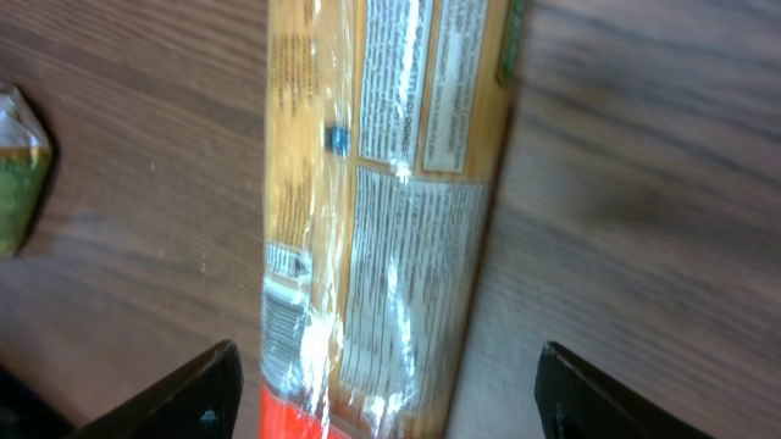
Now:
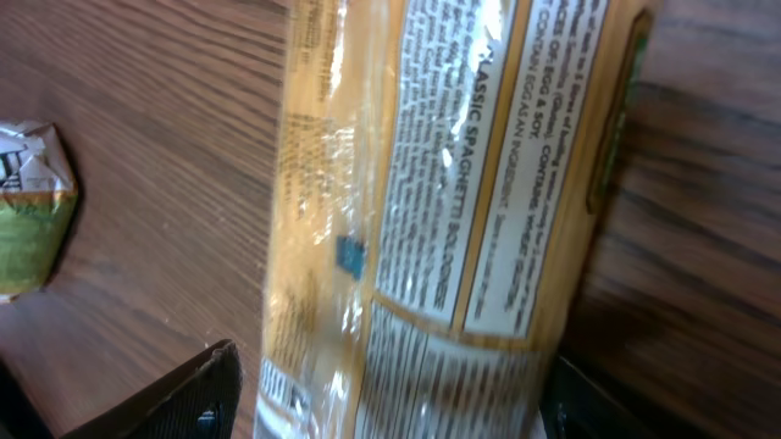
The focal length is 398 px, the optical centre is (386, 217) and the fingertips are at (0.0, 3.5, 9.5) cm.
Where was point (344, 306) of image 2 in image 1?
[334, 180]
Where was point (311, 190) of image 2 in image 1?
[301, 96]
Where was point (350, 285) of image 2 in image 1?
[339, 162]
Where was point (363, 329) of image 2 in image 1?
[350, 193]
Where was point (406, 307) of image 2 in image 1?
[382, 161]
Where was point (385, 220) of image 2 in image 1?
[362, 103]
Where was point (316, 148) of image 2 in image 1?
[304, 62]
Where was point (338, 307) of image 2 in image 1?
[330, 183]
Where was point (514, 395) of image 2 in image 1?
[459, 216]
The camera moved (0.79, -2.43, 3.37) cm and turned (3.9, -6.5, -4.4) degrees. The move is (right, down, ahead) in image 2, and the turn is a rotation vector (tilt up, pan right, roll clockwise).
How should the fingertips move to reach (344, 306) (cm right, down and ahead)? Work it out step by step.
Same point in image 1: (334, 180)
Lens distortion: small
Corrected for the turn = (334, 180) rotated by (-3.9, 6.5, 4.4) degrees = (381, 205)
Shift in y = 205 - 306 = -101 px
Pixels from centre = 205 - 217 = -12 px
Depth = (focal length * move down - pixels from centre * move ahead) / shift = (398 * (-2.43) - (-12) * 3.37) / (-101) = (-967.14 - (-40.44)) / (-101) = -926.7 / (-101) = 9.2 cm
Right of the camera = (x - centre x) * depth / focal length = (344 - 386) * 9.2 / 398 = -1.0 cm
Down from the camera = (y - centre y) * depth / focal length = (306 - 217) * 9.2 / 398 = 2.1 cm
Offset = (right, down, depth) - fingertips = (-1.0, 2.1, 9.2) - (0.0, 3.5, 9.5) = (-1.0, -1.4, -0.3) cm
Would the fingertips close on that exact spot? maybe
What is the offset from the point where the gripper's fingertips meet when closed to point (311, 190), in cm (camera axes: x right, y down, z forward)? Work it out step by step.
Same point in image 1: (301, 96)
Lens distortion: small
Corrected for the turn = (301, 96) rotated by (-3.9, 6.5, 4.4) degrees = (356, 123)
Shift in y = 123 - 190 = -67 px
Pixels from centre = 123 - 217 = -94 px
Depth = (focal length * move down - pixels from centre * move ahead) / shift = (398 * (-2.43) - (-94) * 3.37) / (-67) = (-967.14 - (-316.78)) / (-67) = -650.36 / (-67) = 9.7 cm
Right of the camera = (x - centre x) * depth / focal length = (311 - 386) * 9.7 / 398 = -1.8 cm
Down from the camera = (y - centre y) * depth / focal length = (190 - 217) * 9.7 / 398 = -0.7 cm
Offset = (right, down, depth) - fingertips = (-1.8, -0.7, 9.7) - (0.0, 3.5, 9.5) = (-1.8, -4.2, 0.2) cm
Would the fingertips close on that exact spot? no
